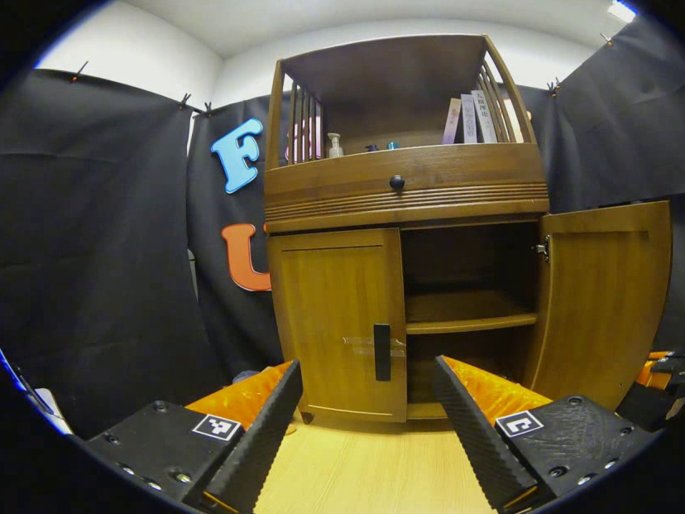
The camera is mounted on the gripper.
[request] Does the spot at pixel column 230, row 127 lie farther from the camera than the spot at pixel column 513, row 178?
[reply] yes
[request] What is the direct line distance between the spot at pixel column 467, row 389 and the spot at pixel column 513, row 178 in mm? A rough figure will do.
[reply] 430 mm
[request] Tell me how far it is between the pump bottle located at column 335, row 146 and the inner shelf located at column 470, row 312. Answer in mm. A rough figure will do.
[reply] 665 mm
